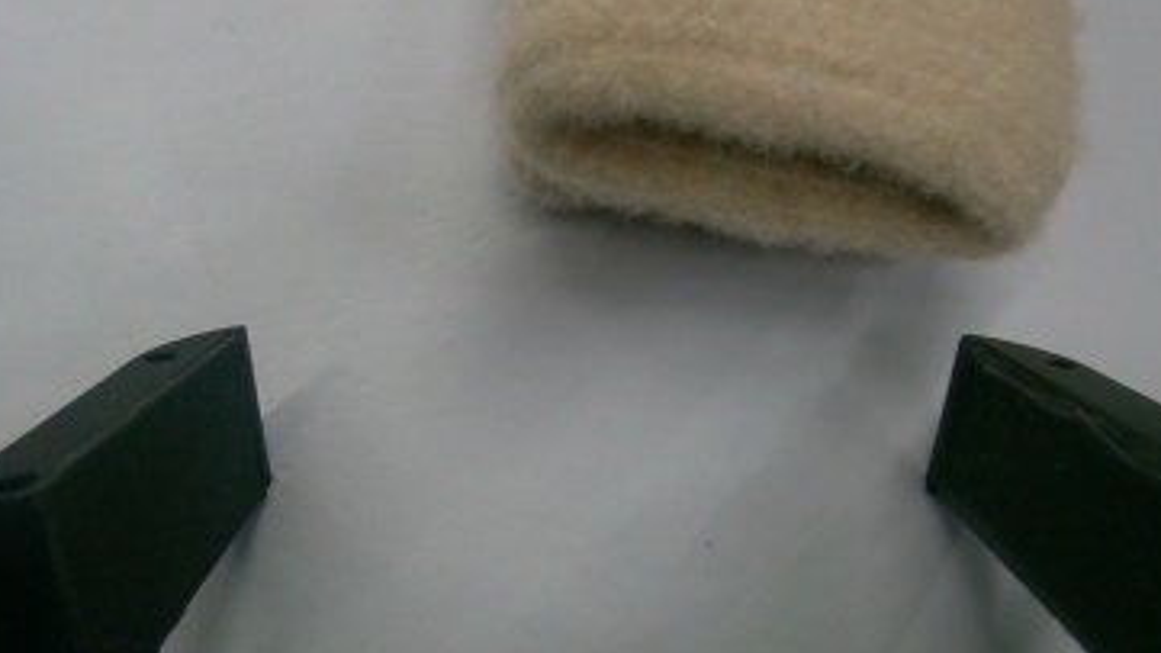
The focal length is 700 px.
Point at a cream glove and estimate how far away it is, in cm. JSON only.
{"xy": [824, 120], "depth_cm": 7.8}
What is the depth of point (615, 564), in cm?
9.3
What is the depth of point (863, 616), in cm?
9.1
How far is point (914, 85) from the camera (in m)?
0.078
